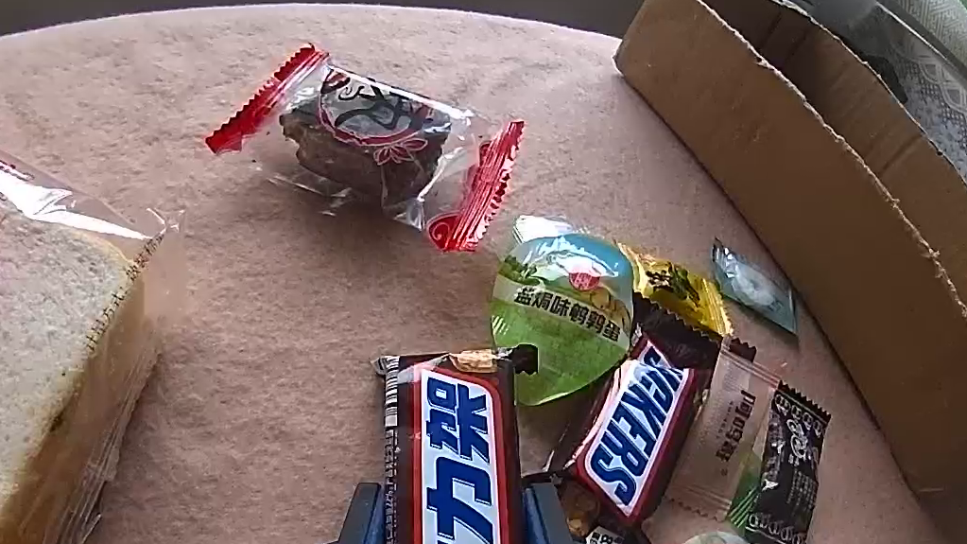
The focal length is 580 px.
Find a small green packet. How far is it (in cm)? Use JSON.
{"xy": [563, 288], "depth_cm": 15.2}
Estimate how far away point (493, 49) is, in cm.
23.9
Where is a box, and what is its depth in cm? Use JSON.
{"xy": [937, 322], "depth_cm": 15.1}
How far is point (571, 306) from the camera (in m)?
0.150
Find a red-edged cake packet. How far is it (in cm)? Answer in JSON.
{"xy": [327, 130], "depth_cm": 14.9}
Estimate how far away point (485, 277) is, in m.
0.169
